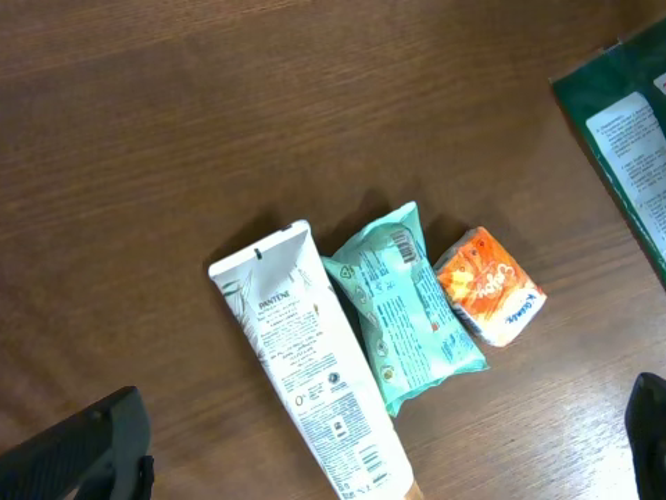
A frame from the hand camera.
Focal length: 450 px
<question>Camera-to-spot at pixel <299, 43> range? Roughly is fine. Answer in a sentence.</question>
<answer>I'd estimate 33 cm.</answer>
<question>Camera-to-spot at pixel <472, 68> range? Roughly is fine. Answer in a sentence.</question>
<answer>I'd estimate 34 cm.</answer>
<question>Camera-to-spot at pixel <101, 417> range? Roughly is fine. Answer in a sentence.</question>
<answer>I'd estimate 8 cm.</answer>
